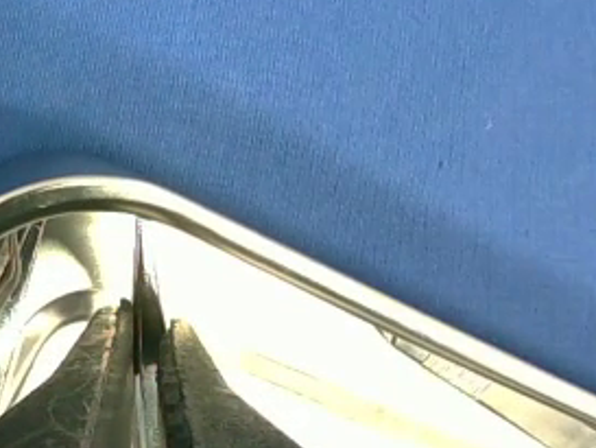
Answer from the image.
distance between the point at column 442, row 180 and the point at column 291, row 239 (centimetres) ... 4
distance between the point at column 468, row 280 and the point at column 586, row 265 (centimetres) ... 3
distance between the point at column 352, row 315 and the point at column 428, row 440 (centimetres) ... 4
